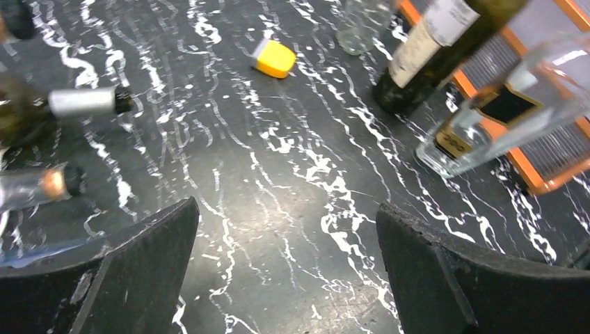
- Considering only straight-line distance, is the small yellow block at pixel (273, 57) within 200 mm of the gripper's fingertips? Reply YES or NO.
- NO
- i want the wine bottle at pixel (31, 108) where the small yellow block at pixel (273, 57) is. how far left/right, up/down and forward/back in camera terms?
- right: 225 mm, then up: 94 mm, then forward: 125 mm
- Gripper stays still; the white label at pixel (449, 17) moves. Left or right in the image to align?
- left
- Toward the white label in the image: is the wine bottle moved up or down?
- up
